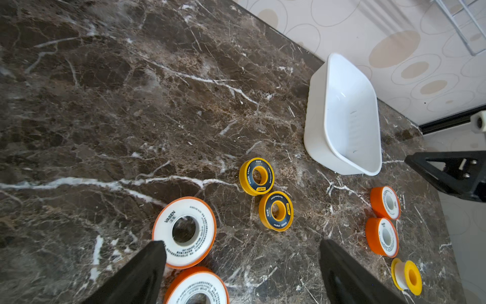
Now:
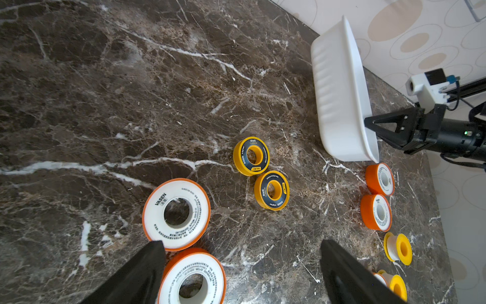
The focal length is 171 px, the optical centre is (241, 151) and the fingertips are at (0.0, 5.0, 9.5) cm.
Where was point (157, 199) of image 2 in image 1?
[167, 216]
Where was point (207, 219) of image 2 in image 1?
[213, 238]
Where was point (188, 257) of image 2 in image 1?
[193, 275]
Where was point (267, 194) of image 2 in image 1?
[271, 214]
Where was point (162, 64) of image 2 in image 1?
[177, 90]
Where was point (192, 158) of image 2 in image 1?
[200, 177]
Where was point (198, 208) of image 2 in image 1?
[204, 226]
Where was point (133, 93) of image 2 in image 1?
[150, 115]
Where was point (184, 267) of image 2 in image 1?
[188, 286]
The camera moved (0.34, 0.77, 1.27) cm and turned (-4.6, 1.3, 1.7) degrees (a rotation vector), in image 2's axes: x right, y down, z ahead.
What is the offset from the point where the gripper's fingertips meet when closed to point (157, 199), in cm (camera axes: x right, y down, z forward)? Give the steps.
Match in image 1: (167, 216)
Lens distortion: small
Corrected for the turn = (167, 216) rotated by (4.6, -1.3, -1.7) degrees = (166, 203)
Parallax in x = 166 - 157 = 9 px, too small to triangulate
Depth ~ 18.6 cm
Right of the camera ~ -9.1 cm
Down from the camera ~ 4.9 cm
From the fingertips = (right, down, depth) - fingertips = (-9.1, 4.9, 18.6) - (0.0, 5.0, 9.5) = (-9.1, -0.1, 9.1) cm
If I closed now, would that point be between the fingertips? no
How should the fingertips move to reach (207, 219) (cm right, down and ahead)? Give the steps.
Match in image 1: (213, 238)
Lens distortion: small
Corrected for the turn = (213, 238) rotated by (4.6, -1.3, -1.7) degrees = (212, 222)
Parallax in x = 212 - 207 = 5 px, too small to triangulate
Depth ~ 20.5 cm
Right of the camera ~ -4.0 cm
Down from the camera ~ 7.6 cm
From the fingertips = (right, down, depth) - fingertips = (-4.0, 7.6, 20.5) - (0.0, 5.0, 9.5) = (-4.0, 2.6, 11.0) cm
If I closed now, would that point be between the fingertips? no
